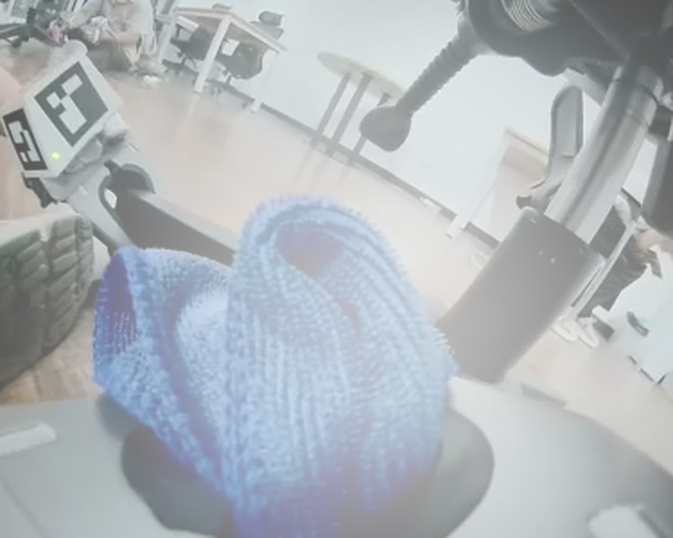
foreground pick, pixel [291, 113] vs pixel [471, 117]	pixel [471, 117]
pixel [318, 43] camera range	2.39 metres
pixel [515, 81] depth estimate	1.95 metres
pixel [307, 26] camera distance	2.36 metres
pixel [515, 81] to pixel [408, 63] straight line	1.07 metres
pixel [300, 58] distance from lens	2.49 metres
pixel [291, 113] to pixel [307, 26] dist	1.13 metres
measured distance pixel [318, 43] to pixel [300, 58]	0.27 metres
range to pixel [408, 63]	2.20 metres
